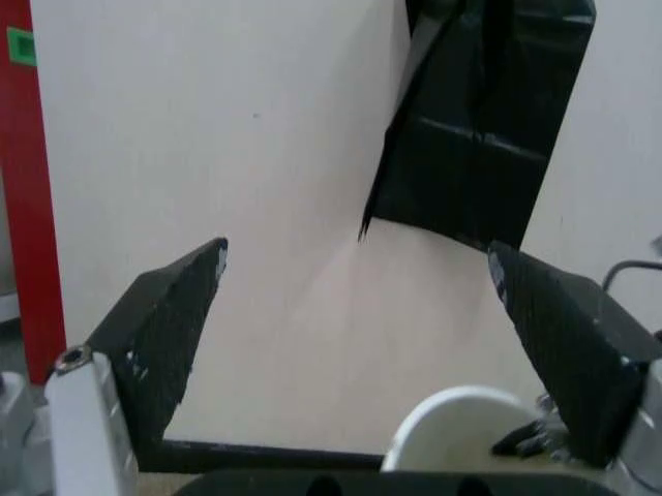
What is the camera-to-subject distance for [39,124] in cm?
57.7

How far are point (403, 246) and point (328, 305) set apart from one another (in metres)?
0.14

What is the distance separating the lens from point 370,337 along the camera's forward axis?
1.916 feet

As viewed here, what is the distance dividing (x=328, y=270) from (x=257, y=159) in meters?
0.17

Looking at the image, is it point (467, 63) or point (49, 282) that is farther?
point (49, 282)

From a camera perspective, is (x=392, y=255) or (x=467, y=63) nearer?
(x=467, y=63)

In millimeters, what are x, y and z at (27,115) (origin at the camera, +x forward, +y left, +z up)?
(574, 521, 171)

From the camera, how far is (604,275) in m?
0.59

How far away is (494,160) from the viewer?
0.46 metres

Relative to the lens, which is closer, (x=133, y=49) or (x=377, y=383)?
(x=133, y=49)

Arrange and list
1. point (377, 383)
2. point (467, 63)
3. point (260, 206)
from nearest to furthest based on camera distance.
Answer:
1. point (467, 63)
2. point (260, 206)
3. point (377, 383)

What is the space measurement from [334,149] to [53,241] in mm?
552

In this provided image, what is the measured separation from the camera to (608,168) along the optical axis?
532mm

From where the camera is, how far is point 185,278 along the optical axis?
0.10 m

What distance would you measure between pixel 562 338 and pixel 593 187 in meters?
0.59

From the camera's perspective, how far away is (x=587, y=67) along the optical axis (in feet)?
1.59

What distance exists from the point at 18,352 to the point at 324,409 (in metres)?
0.72

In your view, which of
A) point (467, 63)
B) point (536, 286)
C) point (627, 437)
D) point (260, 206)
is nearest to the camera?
point (627, 437)

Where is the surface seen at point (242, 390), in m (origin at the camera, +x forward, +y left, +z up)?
(0.591, 0.152, -0.190)

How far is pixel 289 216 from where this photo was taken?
512 millimetres

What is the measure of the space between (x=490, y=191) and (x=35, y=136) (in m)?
0.76

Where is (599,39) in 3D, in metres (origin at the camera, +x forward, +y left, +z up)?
(0.476, -0.390, 0.223)

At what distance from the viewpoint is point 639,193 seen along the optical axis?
0.55 m
